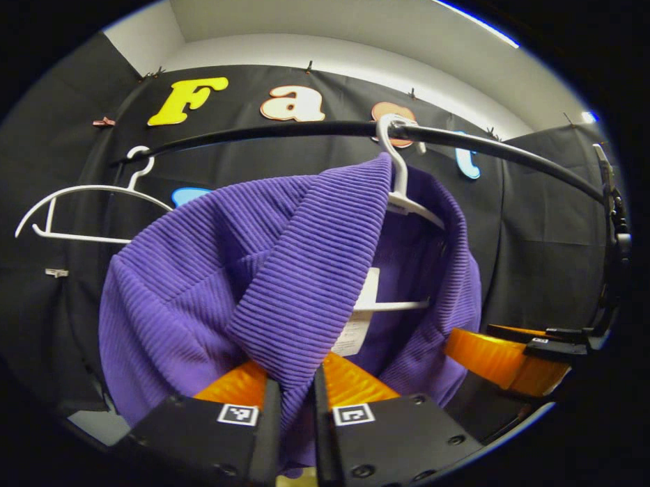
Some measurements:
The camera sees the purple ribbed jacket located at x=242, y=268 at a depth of 0.109 metres.
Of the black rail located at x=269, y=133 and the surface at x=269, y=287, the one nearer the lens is the surface at x=269, y=287.
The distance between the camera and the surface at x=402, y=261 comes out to 0.186 metres.
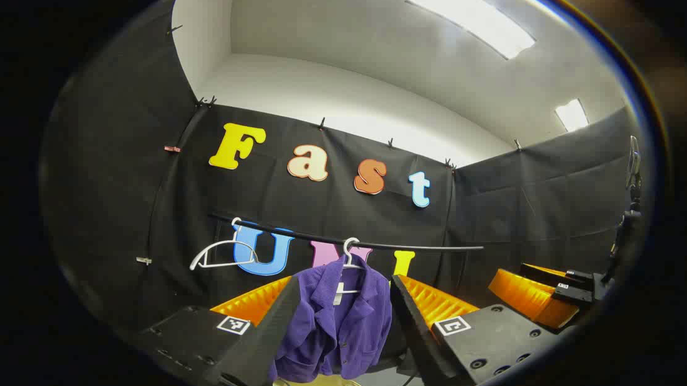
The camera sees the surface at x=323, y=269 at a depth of 0.479 metres.
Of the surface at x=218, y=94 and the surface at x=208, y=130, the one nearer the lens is the surface at x=208, y=130.
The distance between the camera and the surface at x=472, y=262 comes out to 0.879 metres.
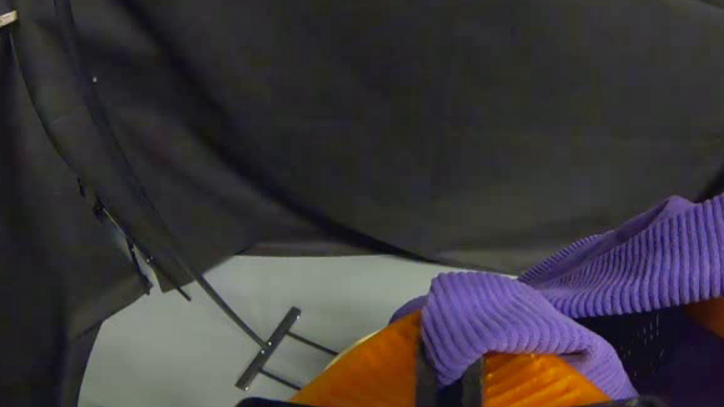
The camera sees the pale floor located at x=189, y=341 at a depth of 1.136 metres.
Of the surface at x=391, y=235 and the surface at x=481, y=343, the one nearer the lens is the surface at x=481, y=343.
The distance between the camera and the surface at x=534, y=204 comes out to 0.795 metres.
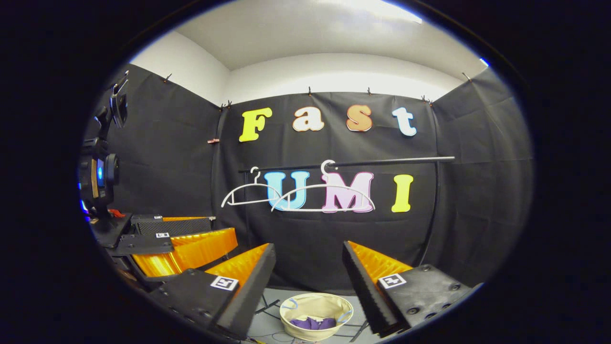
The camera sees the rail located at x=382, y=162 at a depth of 0.431 metres.
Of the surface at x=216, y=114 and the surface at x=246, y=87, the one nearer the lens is the surface at x=216, y=114.
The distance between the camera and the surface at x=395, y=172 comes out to 0.927 metres.
